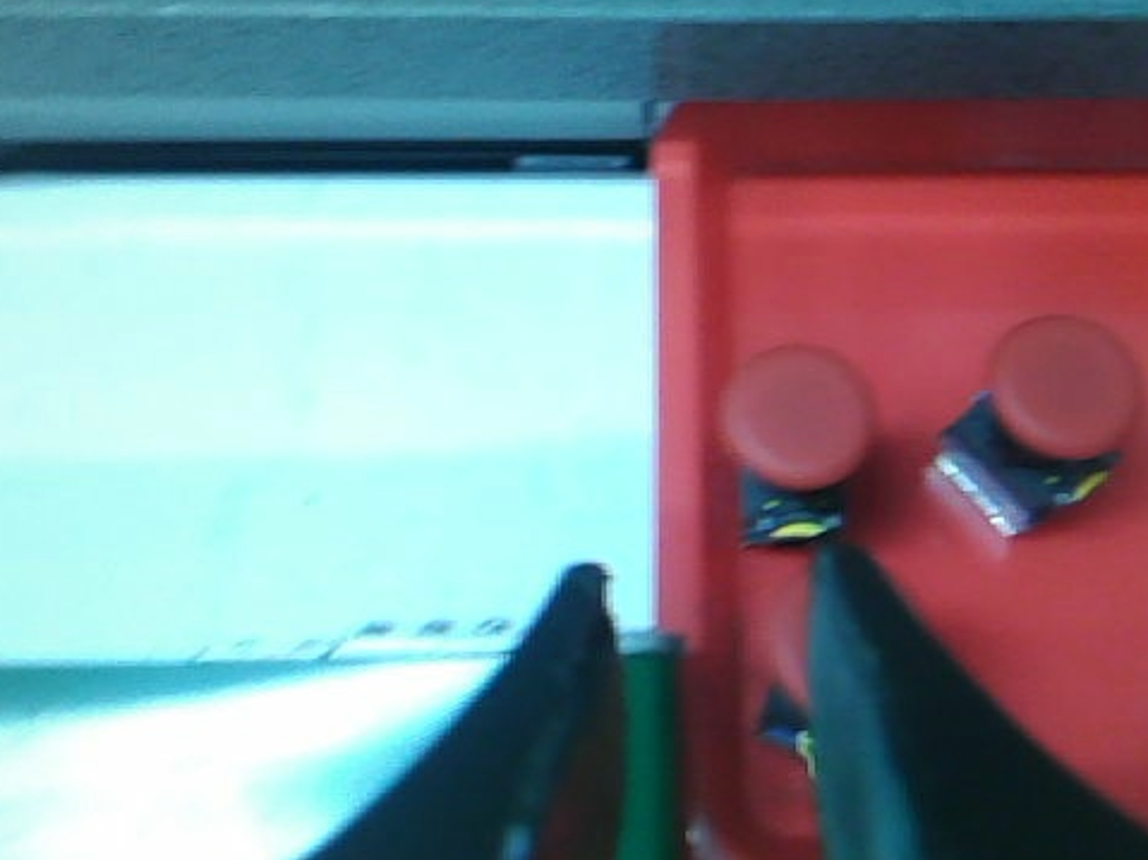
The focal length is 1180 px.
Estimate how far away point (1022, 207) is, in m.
0.400
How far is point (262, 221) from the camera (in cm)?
40.7
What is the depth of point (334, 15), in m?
0.324
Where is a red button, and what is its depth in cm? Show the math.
Location: (1065, 382)
Opposite edges: (991, 388), (1139, 388)
Apparent size = 1139 - 991 = 148 px
Actual size ≈ 3.6 cm
Depth = focal length × actual size / apparent size = 1180 × 3.6 / 148 = 28.7 cm
